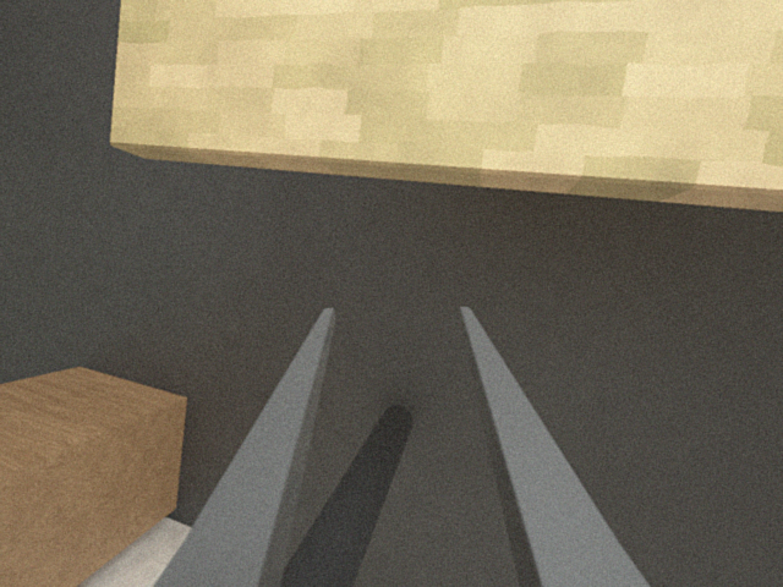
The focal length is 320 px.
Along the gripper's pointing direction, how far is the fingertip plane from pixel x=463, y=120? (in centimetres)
12.4 centimetres.
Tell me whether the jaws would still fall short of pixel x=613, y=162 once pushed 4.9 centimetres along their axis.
Yes.
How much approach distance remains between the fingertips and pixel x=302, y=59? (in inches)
6.7 inches.
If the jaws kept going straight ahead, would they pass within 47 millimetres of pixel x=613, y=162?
No.
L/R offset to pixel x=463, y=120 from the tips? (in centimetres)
Right: 3.8 centimetres.
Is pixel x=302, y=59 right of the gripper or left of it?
Left.
